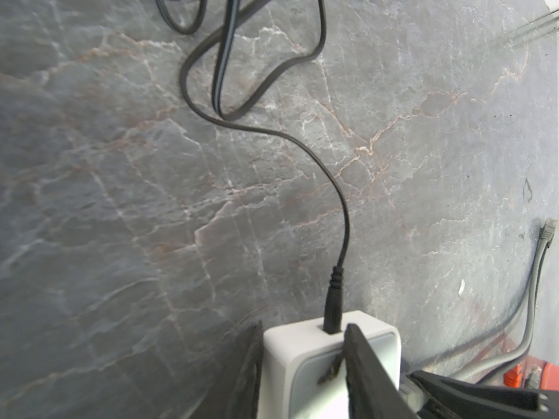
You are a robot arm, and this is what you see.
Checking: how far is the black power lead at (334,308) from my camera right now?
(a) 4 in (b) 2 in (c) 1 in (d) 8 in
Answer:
(a) 4 in
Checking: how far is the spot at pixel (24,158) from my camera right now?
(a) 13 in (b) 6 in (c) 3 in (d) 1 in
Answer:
(c) 3 in
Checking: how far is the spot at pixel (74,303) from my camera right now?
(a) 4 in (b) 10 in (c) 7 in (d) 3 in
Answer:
(d) 3 in
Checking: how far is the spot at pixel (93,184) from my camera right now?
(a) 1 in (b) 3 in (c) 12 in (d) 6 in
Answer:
(b) 3 in
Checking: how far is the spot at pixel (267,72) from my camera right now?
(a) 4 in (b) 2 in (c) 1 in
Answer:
(a) 4 in
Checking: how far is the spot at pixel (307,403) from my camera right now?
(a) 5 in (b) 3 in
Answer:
(b) 3 in
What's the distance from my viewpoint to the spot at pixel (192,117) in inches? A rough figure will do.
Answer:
3 in
